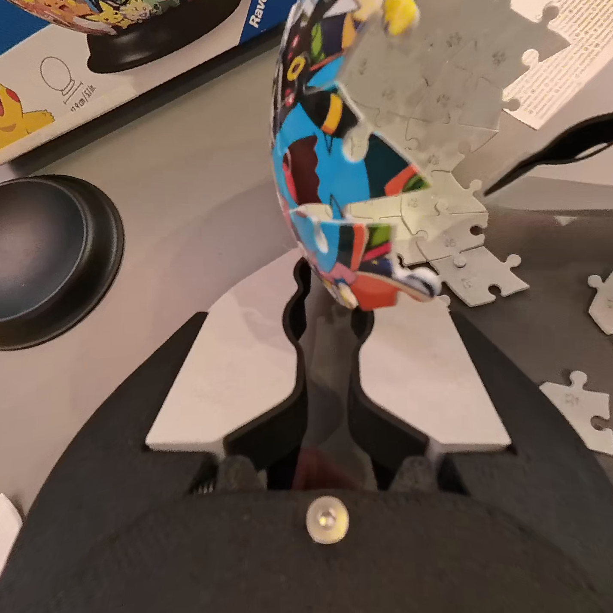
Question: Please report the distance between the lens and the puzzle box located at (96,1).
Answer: 15 cm

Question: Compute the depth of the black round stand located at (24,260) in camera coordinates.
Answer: 16 cm

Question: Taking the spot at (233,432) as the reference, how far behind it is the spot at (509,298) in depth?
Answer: 8 cm

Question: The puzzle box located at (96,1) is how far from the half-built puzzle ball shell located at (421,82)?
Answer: 15 cm

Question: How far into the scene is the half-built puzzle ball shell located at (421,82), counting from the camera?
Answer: 13 cm

